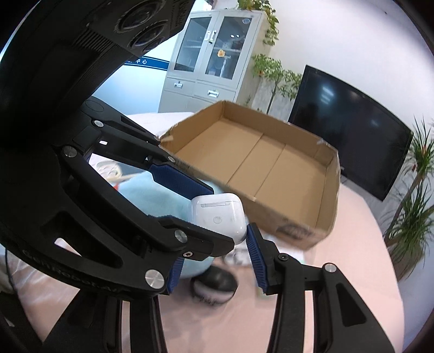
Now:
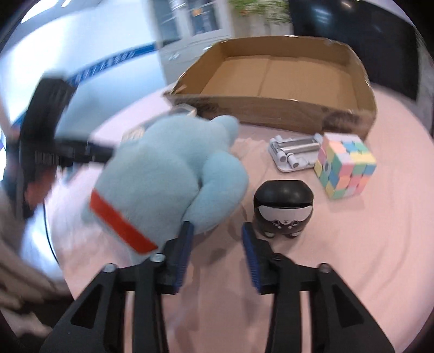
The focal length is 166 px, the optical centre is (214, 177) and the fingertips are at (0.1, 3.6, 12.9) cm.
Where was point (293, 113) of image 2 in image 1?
[256, 211]
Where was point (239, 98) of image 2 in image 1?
[209, 178]
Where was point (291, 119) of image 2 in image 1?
[251, 215]
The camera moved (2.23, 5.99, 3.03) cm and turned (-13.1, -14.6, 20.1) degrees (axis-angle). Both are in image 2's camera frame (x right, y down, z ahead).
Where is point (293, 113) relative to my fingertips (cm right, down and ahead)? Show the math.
In image 1: (256, 211)
Lens distortion: too large to triangulate
Depth by eye: about 22.3 cm
Right of the camera: about 12.3 cm
Down from the camera: about -10.0 cm
From the fingertips = (right, down, depth) - fingertips = (12.3, -10.0, 22.3) - (0.1, 3.6, 12.9) = (12.2, -13.6, 9.4) cm
Would closing now pinch that exact spot? no
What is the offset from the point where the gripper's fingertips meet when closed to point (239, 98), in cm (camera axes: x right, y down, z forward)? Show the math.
In image 1: (209, 178)
Lens distortion: too large to triangulate
Depth by eye: about 24.5 cm
Right of the camera: about 4.0 cm
Down from the camera: about -12.7 cm
From the fingertips = (right, down, depth) - fingertips = (4.0, -12.7, 24.5) - (0.1, 3.6, 12.9) = (3.9, -16.3, 11.6) cm
Would closing now pinch that exact spot? no
